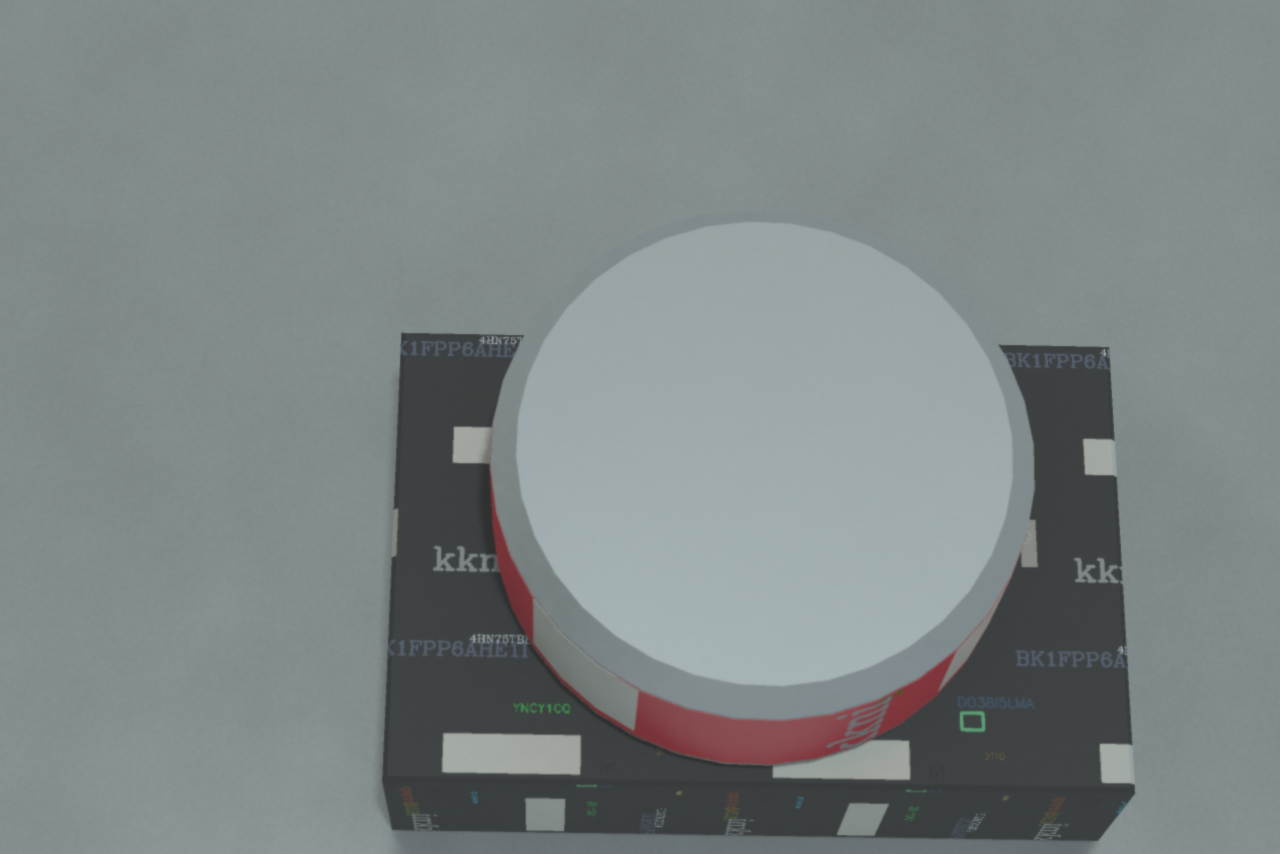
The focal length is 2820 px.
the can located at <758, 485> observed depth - 434 millimeters
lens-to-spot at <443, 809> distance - 468 millimeters
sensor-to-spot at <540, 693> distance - 457 millimeters
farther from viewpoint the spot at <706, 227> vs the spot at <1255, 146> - The spot at <1255, 146>
